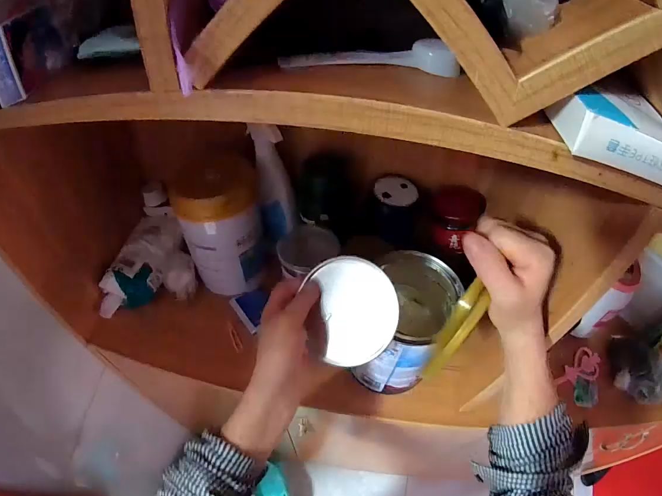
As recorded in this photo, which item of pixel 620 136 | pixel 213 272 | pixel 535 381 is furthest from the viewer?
pixel 213 272

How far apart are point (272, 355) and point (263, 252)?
29.2 centimetres

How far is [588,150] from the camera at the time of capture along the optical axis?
13.8cm

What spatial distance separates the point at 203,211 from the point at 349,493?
1.166 metres

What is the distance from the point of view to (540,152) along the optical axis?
161 millimetres

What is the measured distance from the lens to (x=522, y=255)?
232 millimetres

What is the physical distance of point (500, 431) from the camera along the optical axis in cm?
29.8

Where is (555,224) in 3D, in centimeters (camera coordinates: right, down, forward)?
(22.2, -2.4, 30.9)

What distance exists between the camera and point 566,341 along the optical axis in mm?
561

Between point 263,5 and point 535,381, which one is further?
point 535,381

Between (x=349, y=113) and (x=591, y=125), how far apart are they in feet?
0.390

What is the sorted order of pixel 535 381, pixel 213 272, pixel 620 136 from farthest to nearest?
pixel 213 272
pixel 535 381
pixel 620 136

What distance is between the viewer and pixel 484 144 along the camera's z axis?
166 millimetres

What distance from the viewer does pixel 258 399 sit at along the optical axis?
311 mm

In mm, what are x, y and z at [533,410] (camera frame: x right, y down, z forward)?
(182, 143, 263)

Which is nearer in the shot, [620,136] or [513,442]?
[620,136]

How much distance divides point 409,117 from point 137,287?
546 millimetres

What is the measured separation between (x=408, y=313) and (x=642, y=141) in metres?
0.439

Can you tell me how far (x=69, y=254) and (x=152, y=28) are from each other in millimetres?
522

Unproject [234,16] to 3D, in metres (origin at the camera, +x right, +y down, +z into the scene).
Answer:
(-0.043, -0.106, 0.137)

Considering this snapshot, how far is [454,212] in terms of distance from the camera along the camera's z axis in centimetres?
53.7

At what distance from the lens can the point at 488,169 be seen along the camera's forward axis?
517 millimetres
